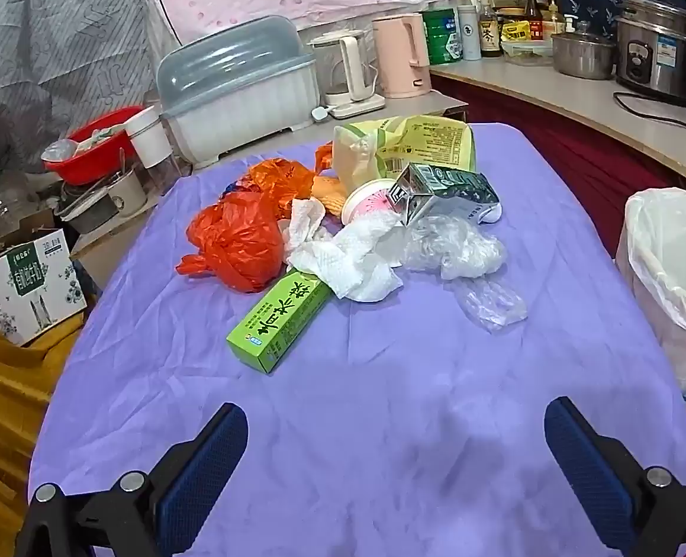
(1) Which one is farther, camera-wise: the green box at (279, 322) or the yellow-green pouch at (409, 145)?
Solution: The yellow-green pouch
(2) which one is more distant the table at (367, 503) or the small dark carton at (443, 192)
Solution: The small dark carton
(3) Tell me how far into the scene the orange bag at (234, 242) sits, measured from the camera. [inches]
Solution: Approximately 14.2 in
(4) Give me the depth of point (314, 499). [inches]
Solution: Approximately 8.5 in
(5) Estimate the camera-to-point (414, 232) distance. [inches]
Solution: Approximately 12.8 in
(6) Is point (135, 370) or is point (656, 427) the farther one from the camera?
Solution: Point (135, 370)
